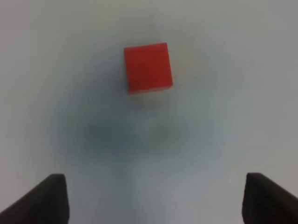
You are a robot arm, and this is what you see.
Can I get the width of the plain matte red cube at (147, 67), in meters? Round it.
Close to 0.04 m.

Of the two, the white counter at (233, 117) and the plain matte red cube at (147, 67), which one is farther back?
The more distant is the white counter.

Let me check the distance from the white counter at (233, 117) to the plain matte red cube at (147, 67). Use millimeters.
About 110 mm.

